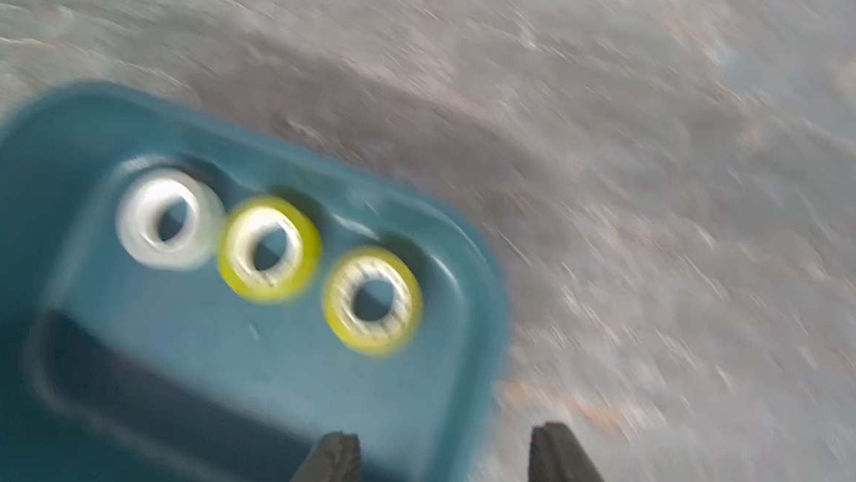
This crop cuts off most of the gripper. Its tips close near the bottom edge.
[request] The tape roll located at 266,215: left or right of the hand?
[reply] Left
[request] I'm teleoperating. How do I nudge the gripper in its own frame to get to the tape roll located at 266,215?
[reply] Left 95 millimeters; down 38 millimeters; forward 163 millimeters
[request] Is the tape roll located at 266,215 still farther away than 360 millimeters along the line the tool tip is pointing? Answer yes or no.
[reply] No
